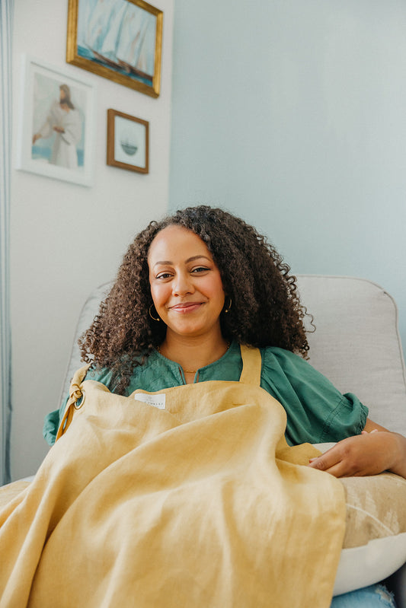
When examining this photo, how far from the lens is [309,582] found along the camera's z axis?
61 centimetres

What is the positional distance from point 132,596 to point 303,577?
0.20m

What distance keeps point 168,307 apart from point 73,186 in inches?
35.8

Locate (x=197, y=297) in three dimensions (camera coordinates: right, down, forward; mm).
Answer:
(-11, -13, 1120)

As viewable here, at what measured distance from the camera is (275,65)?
1791 millimetres

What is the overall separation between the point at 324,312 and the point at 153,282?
1.54 ft

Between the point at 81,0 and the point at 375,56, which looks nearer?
the point at 375,56

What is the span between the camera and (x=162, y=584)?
1.99 feet

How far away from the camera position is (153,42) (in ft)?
6.83

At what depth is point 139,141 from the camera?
2057 millimetres

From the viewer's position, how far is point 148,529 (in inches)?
25.0

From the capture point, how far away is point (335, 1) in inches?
64.2

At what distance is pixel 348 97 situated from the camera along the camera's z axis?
1.61 metres

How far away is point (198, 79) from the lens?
2068 mm

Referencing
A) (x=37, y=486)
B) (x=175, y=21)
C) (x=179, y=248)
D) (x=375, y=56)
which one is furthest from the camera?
(x=175, y=21)

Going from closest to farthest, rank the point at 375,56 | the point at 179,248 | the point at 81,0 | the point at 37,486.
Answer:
the point at 37,486 → the point at 179,248 → the point at 375,56 → the point at 81,0

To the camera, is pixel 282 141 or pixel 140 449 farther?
pixel 282 141

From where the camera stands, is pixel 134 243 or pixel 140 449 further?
pixel 134 243

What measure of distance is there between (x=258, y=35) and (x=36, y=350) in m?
1.34

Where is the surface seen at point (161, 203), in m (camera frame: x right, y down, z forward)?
(-0.18, -0.42, 2.18)

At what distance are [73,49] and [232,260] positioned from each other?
112 cm

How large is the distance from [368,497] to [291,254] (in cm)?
114

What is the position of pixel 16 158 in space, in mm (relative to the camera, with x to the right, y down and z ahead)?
(-595, -464, 1659)
